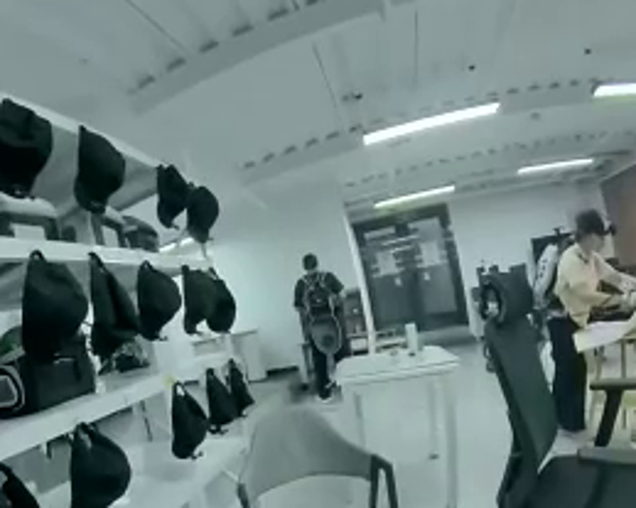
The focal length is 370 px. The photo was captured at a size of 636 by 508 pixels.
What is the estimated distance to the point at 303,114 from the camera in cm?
358.8

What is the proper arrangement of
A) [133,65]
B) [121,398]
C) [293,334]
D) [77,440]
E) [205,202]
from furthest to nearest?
1. [293,334]
2. [133,65]
3. [205,202]
4. [121,398]
5. [77,440]

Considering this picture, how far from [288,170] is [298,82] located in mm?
1279

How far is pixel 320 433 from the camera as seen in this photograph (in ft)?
4.165

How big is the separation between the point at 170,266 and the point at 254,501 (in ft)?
2.866

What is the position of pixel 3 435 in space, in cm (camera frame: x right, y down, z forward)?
(-56.3, 30.7, 45.1)

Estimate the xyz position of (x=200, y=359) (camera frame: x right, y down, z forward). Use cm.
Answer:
(-43.7, 39.3, 134.5)

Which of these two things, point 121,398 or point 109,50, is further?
point 109,50

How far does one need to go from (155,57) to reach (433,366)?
2357 mm

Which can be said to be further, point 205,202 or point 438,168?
point 438,168

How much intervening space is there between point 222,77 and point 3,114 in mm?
2154

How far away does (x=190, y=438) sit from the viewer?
99.4 centimetres

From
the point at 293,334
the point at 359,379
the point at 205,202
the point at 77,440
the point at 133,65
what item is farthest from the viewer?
the point at 293,334

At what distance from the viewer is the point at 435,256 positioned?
5206 millimetres

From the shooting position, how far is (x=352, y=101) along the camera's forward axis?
11.794ft

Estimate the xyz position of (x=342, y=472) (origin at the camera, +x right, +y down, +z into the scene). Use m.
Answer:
(0.133, 0.735, 1.193)

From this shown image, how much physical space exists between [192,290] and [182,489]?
2.365 ft

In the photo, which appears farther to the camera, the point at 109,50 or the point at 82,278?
the point at 109,50

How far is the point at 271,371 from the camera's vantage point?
484.1 centimetres

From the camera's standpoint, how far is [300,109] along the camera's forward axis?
348.1cm

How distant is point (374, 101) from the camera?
12.104 ft

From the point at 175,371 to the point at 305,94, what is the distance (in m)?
2.772

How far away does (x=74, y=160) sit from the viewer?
3.604ft
